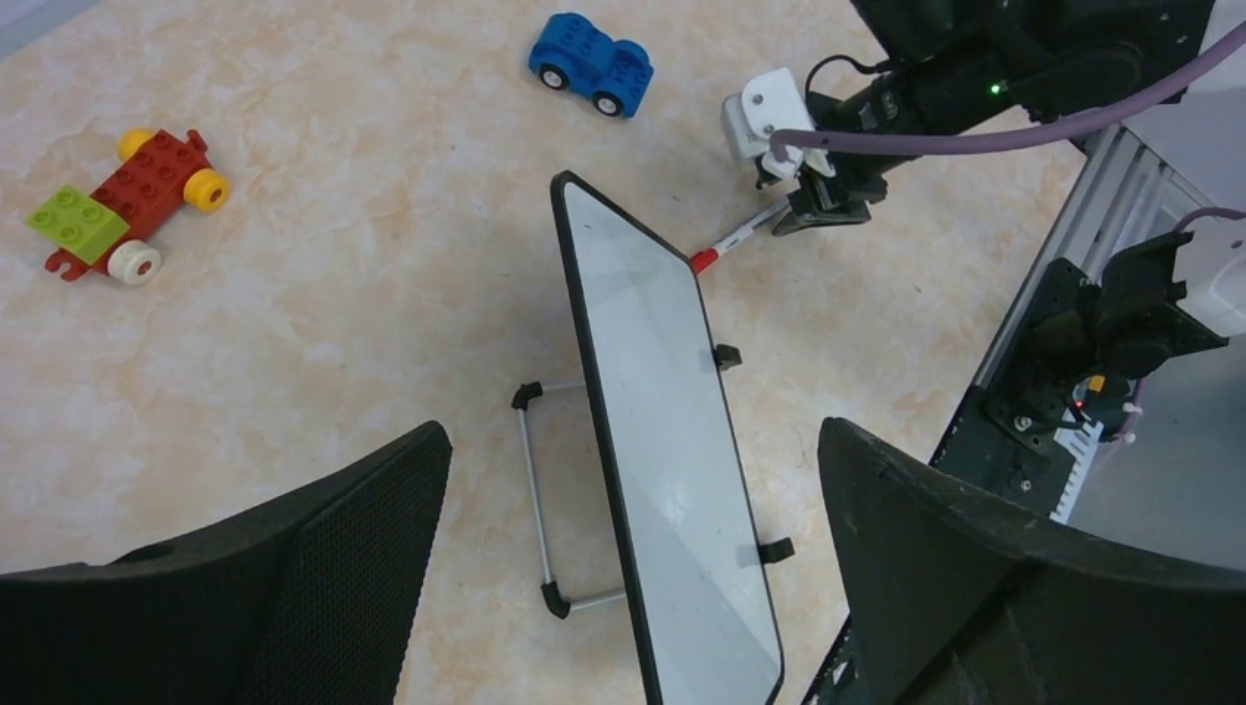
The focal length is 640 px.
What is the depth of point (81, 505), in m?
0.369
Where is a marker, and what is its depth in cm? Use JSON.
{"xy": [707, 256], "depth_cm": 51.0}
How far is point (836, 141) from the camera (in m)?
0.392
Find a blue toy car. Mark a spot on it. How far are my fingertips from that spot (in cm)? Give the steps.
Where the fingertips would meet: pixel (633, 435), depth ≈ 14.9 cm
Blue toy car: pixel (582, 62), depth ≈ 49.7 cm
Ahead = object depth - fingertip depth = 49.7 - 14.9 = 34.8 cm
Right of the fingertips ≈ -4.0 cm
Down from the fingertips ≈ -24.7 cm
Distance = √(ahead² + right² + down²) = √(34.8² + (-4.0)² + (-24.7)²) = 42.9 cm
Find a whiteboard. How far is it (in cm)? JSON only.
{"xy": [694, 573], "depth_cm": 31.9}
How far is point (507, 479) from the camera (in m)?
0.436
